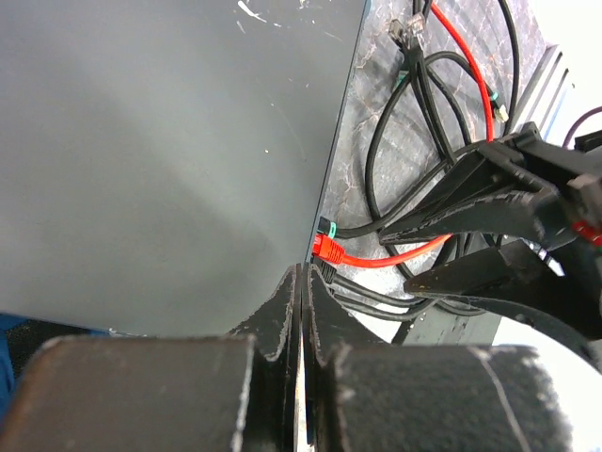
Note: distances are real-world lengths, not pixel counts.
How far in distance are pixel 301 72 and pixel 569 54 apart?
59.3 centimetres

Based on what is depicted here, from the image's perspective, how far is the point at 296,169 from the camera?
0.20 m

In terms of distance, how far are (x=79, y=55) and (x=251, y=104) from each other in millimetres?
74

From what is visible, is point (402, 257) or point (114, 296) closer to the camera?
point (114, 296)

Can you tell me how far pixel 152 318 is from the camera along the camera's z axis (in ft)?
0.49

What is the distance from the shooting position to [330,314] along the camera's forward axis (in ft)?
0.31

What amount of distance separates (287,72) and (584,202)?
5.90 inches

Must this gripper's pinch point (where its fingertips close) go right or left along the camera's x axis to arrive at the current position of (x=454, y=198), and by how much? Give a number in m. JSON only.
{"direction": "right", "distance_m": 0.086}

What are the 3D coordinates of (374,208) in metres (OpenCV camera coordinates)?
(0.054, -0.015, 0.290)

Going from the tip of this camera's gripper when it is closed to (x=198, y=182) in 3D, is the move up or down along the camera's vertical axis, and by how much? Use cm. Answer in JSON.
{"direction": "up", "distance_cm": 3.9}

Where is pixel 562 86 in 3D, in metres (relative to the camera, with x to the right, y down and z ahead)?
(0.407, -0.225, 0.581)

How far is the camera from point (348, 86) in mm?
227

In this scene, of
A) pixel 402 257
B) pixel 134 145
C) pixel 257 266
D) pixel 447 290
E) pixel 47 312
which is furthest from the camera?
pixel 402 257

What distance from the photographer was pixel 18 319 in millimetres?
149

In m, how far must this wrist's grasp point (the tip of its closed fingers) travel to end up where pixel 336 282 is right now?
0.09

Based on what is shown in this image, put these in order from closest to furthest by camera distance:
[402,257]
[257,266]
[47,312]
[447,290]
[47,312]
[257,266]
[447,290]
[402,257]

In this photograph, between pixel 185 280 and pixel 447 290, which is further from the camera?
pixel 447 290

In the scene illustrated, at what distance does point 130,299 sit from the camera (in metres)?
0.14

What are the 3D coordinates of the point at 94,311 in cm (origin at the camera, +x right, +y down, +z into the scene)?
(-7.9, 3.1, 13.7)

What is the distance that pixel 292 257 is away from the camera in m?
0.19

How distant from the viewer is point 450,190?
0.707 feet

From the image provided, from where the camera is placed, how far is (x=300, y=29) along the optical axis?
0.679 ft

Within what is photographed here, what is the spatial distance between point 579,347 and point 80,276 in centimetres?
20.3

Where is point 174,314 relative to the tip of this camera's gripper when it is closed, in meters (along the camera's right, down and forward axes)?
(-0.053, 0.018, 0.005)

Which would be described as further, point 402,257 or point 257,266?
point 402,257

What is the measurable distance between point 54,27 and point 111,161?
2.05 inches

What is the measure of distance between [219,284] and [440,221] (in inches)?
4.59
